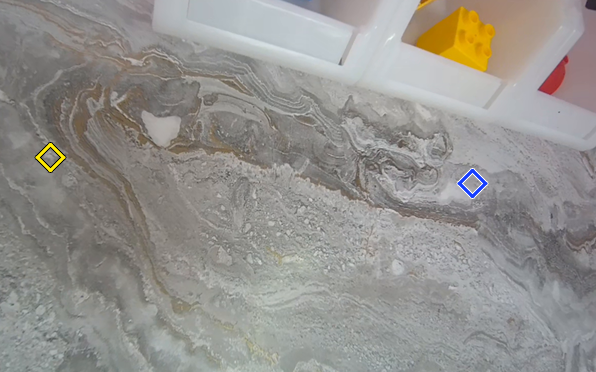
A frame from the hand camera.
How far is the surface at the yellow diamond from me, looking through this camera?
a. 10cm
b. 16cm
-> b. 16cm
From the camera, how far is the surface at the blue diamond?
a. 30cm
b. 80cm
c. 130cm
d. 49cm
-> a. 30cm
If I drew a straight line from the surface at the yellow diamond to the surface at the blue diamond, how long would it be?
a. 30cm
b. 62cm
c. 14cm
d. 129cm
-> a. 30cm
